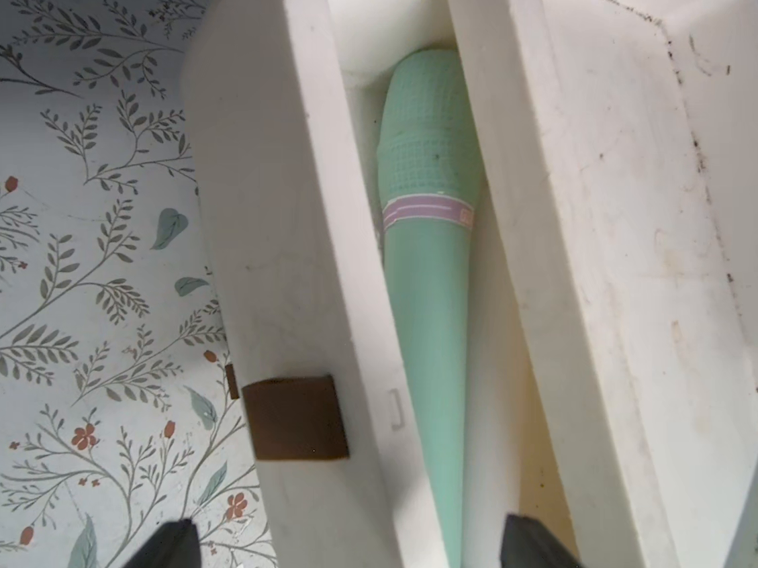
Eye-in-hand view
Query: Do you know how far the fingertips are from the mint-green microphone at (428, 149)?
Result: 0.11 metres
